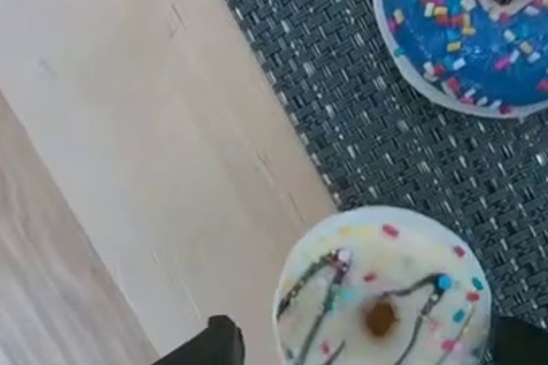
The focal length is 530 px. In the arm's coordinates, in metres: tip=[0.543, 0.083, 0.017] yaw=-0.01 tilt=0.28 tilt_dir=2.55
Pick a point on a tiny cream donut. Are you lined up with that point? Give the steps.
Tiny cream donut: at (381, 317)
Spot straight below the gripper: (375, 331)
Gap right in the image ≈ 0.001 m
Gap up in the image ≈ 0.004 m
Image right, in the arm's axes = (cos(yaw), sin(yaw)) = (cos(-0.01), sin(-0.01)) = (1.000, -0.010)
Image up, in the arm's axes = (-sin(yaw), cos(yaw)) = (0.010, 1.000)
Move = gap right · image right + gap up · image up = 0.001 · (1.000, -0.010) + 0.004 · (0.010, 1.000) = (0.001, 0.004) m
New position = tip + move = (0.543, 0.083) + (0.001, 0.004) = (0.544, 0.087) m
Length of the move = √(0.001² + 0.004²) = 0.004 m
Lined up (within 0.02 m)? 0.004 < 0.02, so yes
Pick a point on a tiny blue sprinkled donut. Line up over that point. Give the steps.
Tiny blue sprinkled donut: at (513, 18)
Spot straight below the gripper: (375, 331)
Gap right in the image ≈ 0.023 m
Gap up in the image ≈ 0.061 m
Image right, in the arm's axes = (cos(yaw), sin(yaw)) = (cos(-0.01), sin(-0.01)) = (1.000, -0.010)
Image up, in the arm's axes = (-sin(yaw), cos(yaw)) = (0.010, 1.000)
Move = gap right · image right + gap up · image up = 0.023 · (1.000, -0.010) + 0.061 · (0.010, 1.000) = (0.024, 0.061) m
New position = tip + move = (0.543, 0.083) + (0.024, 0.061) = (0.567, 0.144) m
Length of the move = √(0.024² + 0.061²) = 0.066 m
Lined up before moving (within 0.02 m)? 0.066 ≥ 0.02, so no
